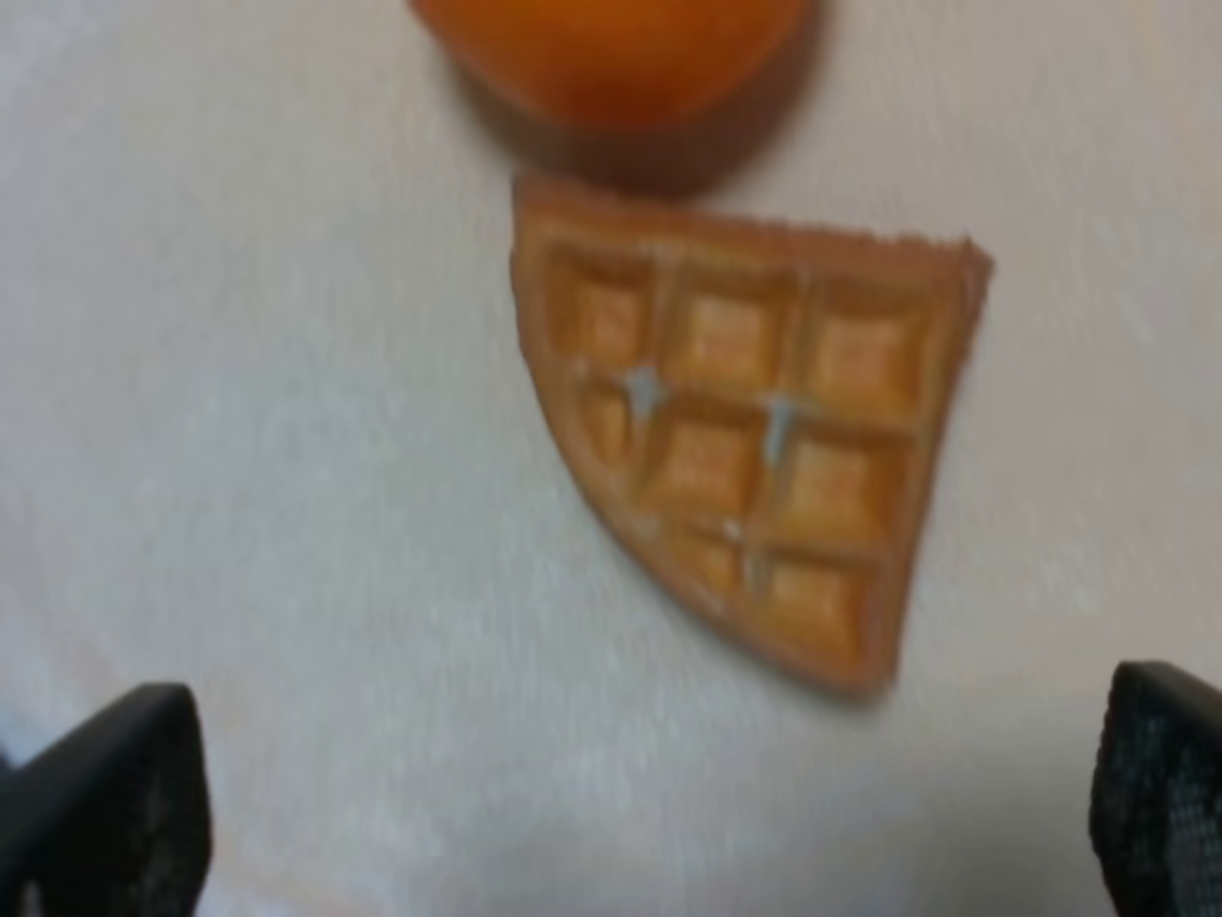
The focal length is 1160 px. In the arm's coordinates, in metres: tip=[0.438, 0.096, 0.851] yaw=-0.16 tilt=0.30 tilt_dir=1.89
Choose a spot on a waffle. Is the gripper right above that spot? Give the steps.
Waffle: at (755, 469)
Going straight down, the gripper lands at: (680, 574)
Offset right in the image: about 0.012 m
Offset up in the image: about 0.018 m
Image right, in the arm's axes = (cos(yaw), sin(yaw)) = (cos(-0.16), sin(-0.16)) = (0.987, -0.159)
Image up, in the arm's axes = (-sin(yaw), cos(yaw)) = (0.159, 0.987)
Move = offset right * image right + offset up * image up = 0.012 * (0.987, -0.159) + 0.018 * (0.159, 0.987) = (0.015, 0.016) m
Target = tip + move = (0.438, 0.096) + (0.015, 0.016) = (0.453, 0.112) m
Distance to move = sqrt(0.015^2 + 0.016^2) = 0.022 m
Lined up (within 0.02 m)? 0.022 >= 0.02, so no
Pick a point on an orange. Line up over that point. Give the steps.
Orange: at (611, 39)
Going straight down, the gripper lands at: (680, 574)
Offset right in the image: about -0.010 m
Offset up in the image: about 0.083 m
Image right, in the arm's axes = (cos(yaw), sin(yaw)) = (cos(-0.16), sin(-0.16)) = (0.987, -0.159)
Image up, in the arm's axes = (-sin(yaw), cos(yaw)) = (0.159, 0.987)
Move = offset right * image right + offset up * image up = -0.010 * (0.987, -0.159) + 0.083 * (0.159, 0.987) = (0.003, 0.084) m
Target = tip + move = (0.438, 0.096) + (0.003, 0.084) = (0.441, 0.180) m
Distance to move = sqrt(0.003^2 + 0.084^2) = 0.084 m
Lined up before moving (within 0.02 m)? 0.084 >= 0.02, so no
